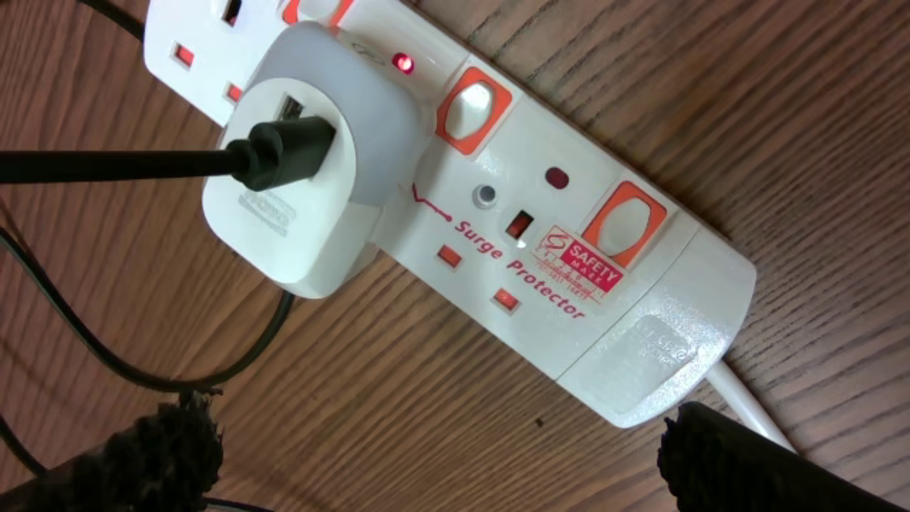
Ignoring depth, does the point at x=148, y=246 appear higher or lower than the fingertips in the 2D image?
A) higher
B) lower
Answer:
A) higher
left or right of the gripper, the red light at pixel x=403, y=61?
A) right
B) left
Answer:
B) left
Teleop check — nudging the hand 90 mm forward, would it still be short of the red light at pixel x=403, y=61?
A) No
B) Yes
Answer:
A) No
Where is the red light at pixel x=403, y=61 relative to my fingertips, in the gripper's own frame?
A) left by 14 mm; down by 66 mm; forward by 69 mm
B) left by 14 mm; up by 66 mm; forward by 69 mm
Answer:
B) left by 14 mm; up by 66 mm; forward by 69 mm
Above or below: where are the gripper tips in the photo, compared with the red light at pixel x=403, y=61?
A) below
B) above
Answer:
A) below
